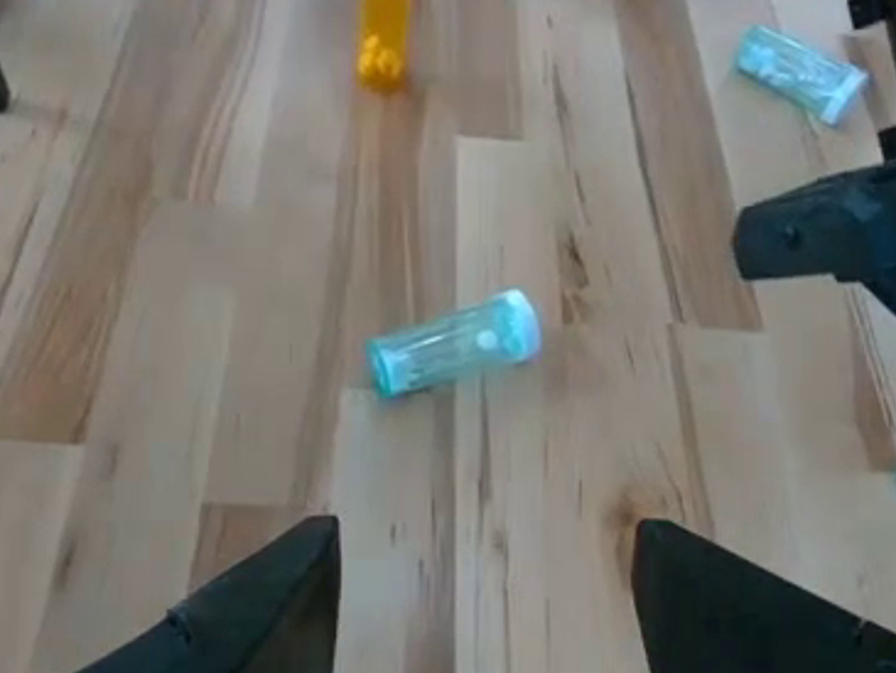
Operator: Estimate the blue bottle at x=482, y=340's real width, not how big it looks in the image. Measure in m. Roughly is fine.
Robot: around 0.02 metres
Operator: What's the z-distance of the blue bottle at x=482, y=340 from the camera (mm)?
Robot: around 303 millimetres
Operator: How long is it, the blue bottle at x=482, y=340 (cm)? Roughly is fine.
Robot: around 6 centimetres
